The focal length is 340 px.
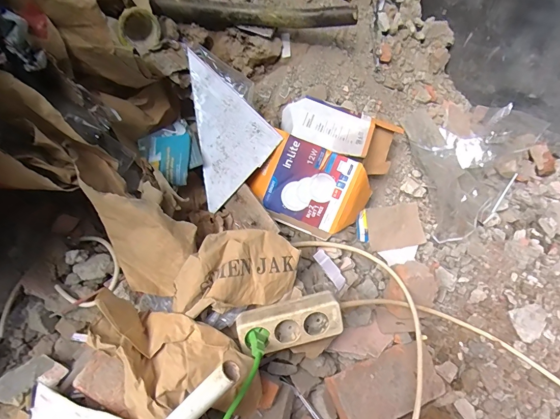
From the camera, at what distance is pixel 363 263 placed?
0.700 m

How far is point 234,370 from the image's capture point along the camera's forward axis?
14.99 inches

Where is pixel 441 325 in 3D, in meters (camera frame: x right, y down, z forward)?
(0.311, 0.223, 0.670)

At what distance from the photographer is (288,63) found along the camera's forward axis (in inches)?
29.88

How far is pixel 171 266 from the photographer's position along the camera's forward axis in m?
0.549

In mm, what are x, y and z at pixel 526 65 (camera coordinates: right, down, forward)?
(694, -406, 968)

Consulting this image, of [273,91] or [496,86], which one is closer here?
[273,91]

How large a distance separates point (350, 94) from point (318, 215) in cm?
29.2

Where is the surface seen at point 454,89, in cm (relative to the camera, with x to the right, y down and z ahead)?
(52.0, -35.8, 102.1)

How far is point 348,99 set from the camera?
75.3cm

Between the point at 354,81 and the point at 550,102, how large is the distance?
667 millimetres

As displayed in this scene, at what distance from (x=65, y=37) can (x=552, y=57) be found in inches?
45.56

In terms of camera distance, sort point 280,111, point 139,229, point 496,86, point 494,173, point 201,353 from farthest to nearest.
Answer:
point 496,86
point 494,173
point 280,111
point 139,229
point 201,353

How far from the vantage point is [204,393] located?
375 mm

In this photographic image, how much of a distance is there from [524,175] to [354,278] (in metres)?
0.593

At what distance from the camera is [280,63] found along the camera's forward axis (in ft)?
2.500

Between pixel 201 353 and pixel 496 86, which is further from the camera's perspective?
pixel 496 86

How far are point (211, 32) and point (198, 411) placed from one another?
2.398ft

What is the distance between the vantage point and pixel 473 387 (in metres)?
0.614

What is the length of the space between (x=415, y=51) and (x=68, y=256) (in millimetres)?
948

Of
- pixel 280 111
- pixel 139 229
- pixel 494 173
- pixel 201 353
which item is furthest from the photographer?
pixel 494 173

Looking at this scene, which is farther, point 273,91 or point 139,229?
point 273,91

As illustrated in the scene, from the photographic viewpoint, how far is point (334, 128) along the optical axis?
679 millimetres
